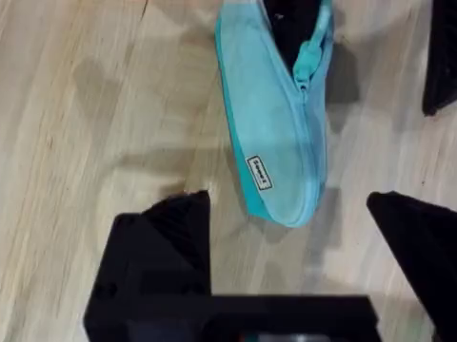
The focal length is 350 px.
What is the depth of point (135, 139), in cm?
36.2
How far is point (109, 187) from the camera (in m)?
0.360
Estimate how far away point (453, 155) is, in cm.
36.4
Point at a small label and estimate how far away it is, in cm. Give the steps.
Position in the image: (255, 162)
Edges: (252, 156), (267, 189)
Size in the image = √((267 − 252)² + (189 − 156)²) = 36 px
Actual size ≈ 3.3 cm
Distance from the camera = focal length × actual size ÷ size in the image = 350 × 3.3 ÷ 36 = 32.1 cm
